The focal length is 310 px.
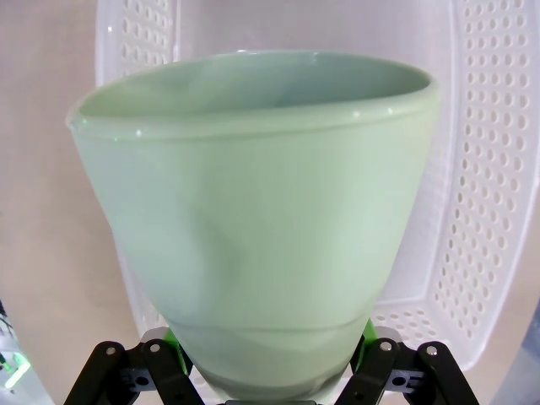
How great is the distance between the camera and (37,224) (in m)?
0.20

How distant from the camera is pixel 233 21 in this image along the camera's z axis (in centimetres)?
16.6

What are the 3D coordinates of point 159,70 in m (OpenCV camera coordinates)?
(-0.038, -0.048, 0.092)

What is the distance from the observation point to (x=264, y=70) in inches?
3.98

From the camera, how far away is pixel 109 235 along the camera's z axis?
202 millimetres

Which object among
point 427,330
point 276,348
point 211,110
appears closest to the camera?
point 276,348

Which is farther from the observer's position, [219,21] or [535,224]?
[535,224]

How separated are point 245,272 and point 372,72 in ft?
0.24

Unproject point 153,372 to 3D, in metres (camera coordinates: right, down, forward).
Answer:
(-0.037, 0.050, 0.082)

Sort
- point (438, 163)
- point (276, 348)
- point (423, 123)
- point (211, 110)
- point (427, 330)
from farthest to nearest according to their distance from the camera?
point (427, 330) > point (438, 163) > point (211, 110) > point (276, 348) > point (423, 123)

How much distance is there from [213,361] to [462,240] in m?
0.19

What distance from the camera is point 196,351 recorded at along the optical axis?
0.09 metres

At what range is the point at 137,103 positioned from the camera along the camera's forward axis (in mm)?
88

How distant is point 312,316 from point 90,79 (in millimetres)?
202

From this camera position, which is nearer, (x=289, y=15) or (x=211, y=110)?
(x=211, y=110)

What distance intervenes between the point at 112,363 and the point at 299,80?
4.55 inches

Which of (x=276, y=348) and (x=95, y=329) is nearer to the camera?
(x=276, y=348)

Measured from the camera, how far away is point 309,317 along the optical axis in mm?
68

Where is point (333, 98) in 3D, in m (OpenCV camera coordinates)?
(0.022, -0.040, 0.100)

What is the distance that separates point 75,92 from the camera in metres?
0.17

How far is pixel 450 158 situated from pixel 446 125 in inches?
0.97

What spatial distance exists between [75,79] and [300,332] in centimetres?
21.2

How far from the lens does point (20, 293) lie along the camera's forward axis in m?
0.21
